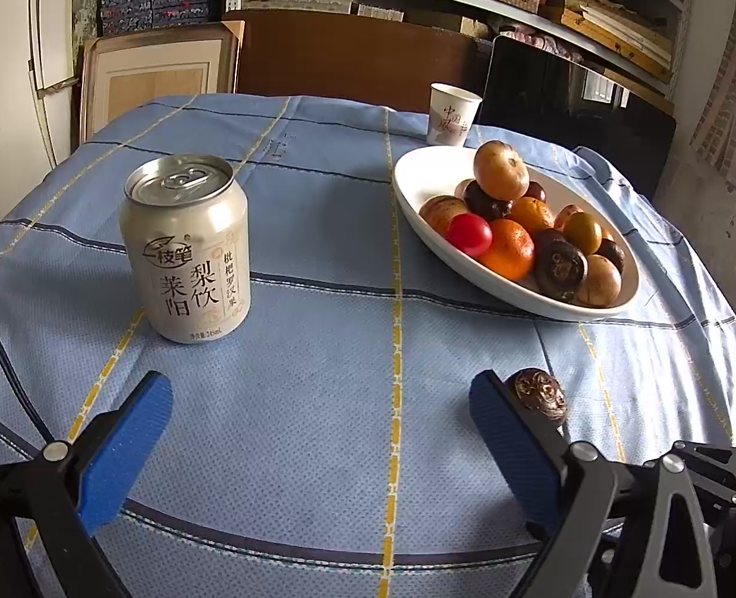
How do the surface at (47, 377) and the surface at (512, 440) compare, which is closer to the camera? Answer: surface at (512, 440)
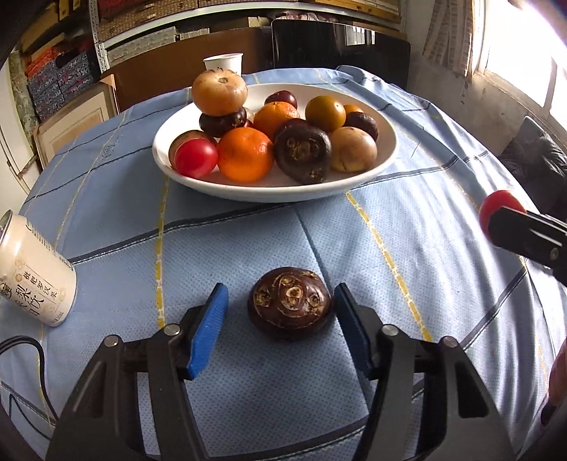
How do the surface at (461, 273) and the surface at (352, 87) compare, which is closer to the camera? Answer: surface at (461, 273)
